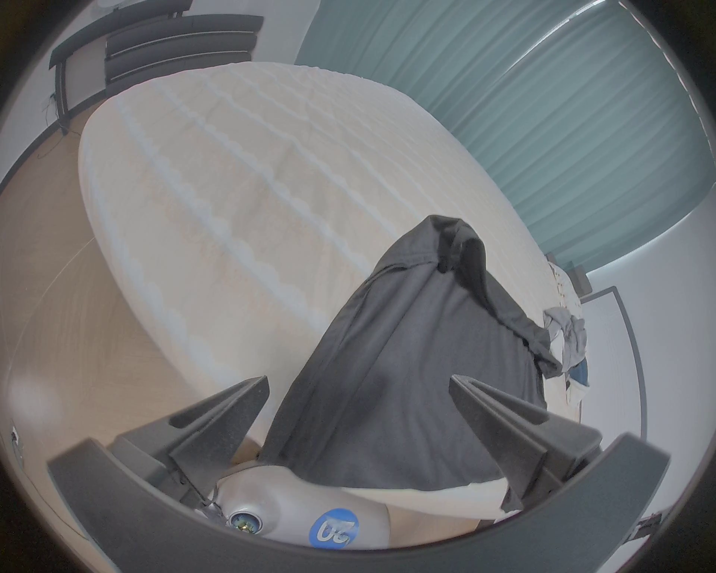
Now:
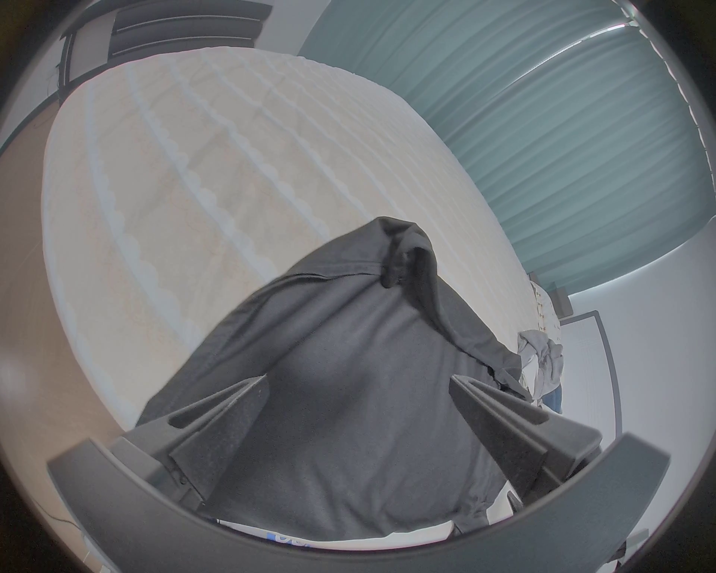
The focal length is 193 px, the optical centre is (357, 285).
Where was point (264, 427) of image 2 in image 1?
[386, 388]
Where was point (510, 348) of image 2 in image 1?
[538, 323]
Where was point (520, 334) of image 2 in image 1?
[545, 311]
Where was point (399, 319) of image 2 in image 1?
[456, 298]
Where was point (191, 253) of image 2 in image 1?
[303, 253]
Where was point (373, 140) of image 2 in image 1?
[402, 145]
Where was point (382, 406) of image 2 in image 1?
[456, 367]
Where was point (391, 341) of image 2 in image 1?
[454, 315]
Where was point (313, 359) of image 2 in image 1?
[411, 330]
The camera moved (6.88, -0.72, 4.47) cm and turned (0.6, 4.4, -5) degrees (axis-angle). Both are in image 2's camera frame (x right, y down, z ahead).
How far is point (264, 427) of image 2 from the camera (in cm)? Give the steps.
Match in image 1: (386, 388)
Lens distortion: too large to triangulate
Estimated depth ≈ 10.7 cm
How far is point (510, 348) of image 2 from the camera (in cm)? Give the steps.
Match in image 1: (538, 323)
Lens distortion: too large to triangulate
Estimated depth ≈ 42.8 cm
